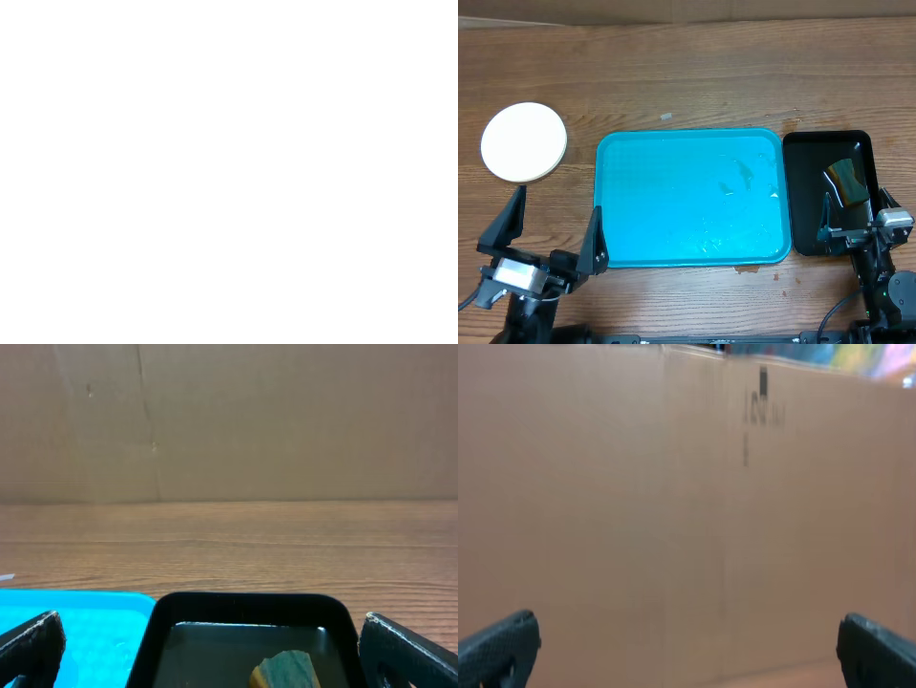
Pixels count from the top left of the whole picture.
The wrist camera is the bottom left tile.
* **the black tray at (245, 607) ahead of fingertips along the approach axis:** 18 centimeters.
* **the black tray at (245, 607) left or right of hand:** Right.
